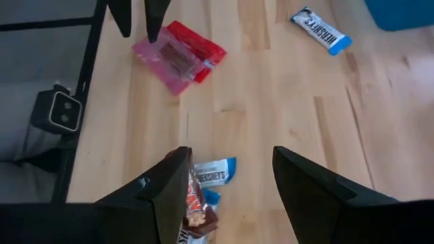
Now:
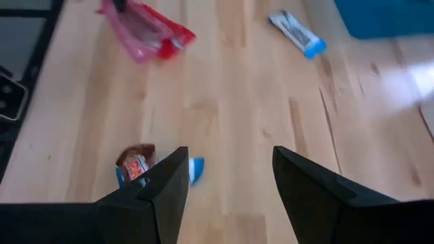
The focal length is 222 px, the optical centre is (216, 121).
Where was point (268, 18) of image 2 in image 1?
[290, 19]
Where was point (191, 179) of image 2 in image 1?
[225, 178]
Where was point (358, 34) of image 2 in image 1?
[387, 27]
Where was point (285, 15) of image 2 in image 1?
[308, 13]
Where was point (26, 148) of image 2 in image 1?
[85, 154]
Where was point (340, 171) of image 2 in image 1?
[368, 167]
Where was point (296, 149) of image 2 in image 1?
[322, 146]
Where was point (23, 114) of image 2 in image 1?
[80, 125]
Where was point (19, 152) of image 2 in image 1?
[80, 157]
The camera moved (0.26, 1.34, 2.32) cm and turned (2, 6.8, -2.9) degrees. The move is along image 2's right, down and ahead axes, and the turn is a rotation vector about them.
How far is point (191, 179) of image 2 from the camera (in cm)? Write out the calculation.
In image 1: (225, 178)
Lens distortion: small
Without the rotation = (225, 178) rotated by (-2, -6.8, 2.9) degrees = (195, 186)
Disparity in y = 186 - 179 = 7 px, too small to triangulate
Estimated depth ≈ 22.3 cm
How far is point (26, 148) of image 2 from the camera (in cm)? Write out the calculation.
In image 1: (85, 154)
Lens distortion: small
Without the rotation = (85, 154) rotated by (-2, -6.8, 2.9) degrees = (44, 157)
Disparity in x = 44 - 26 = 18 px
Pixels from centre = 44 - 216 = -172 px
Depth = (focal length * move right - pixels from centre * move ahead) / disparity = (222 * 0.26 - (-172) * 2.32) / 18 = (57.72 - (-399.04)) / 18 = 456.76 / 18 = 25.4 cm
